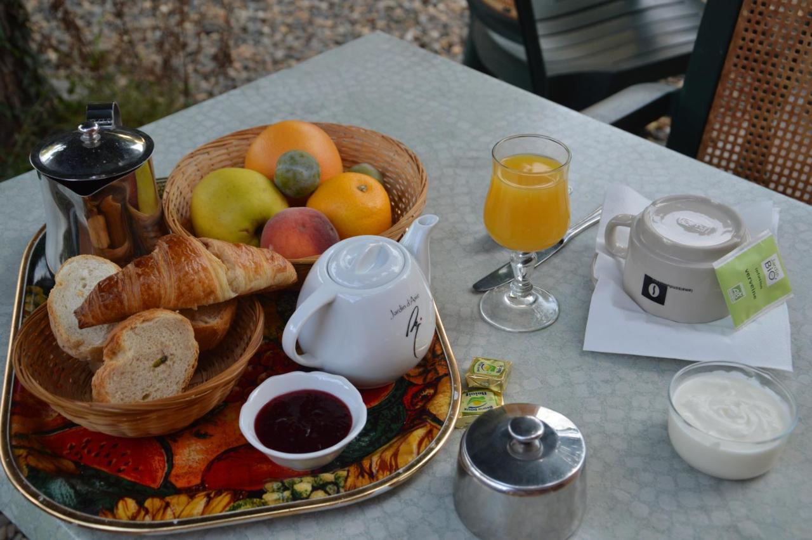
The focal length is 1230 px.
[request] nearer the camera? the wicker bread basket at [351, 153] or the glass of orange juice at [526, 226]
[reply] The glass of orange juice
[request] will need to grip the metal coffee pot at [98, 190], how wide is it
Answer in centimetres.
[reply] 12.3 centimetres
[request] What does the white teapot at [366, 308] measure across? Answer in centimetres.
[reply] 14.3 centimetres
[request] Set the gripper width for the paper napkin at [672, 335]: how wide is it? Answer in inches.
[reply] 6.6 inches
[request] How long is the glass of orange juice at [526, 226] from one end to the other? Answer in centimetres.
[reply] 16.1 centimetres
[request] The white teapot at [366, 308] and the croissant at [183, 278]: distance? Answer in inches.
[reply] 5.4 inches
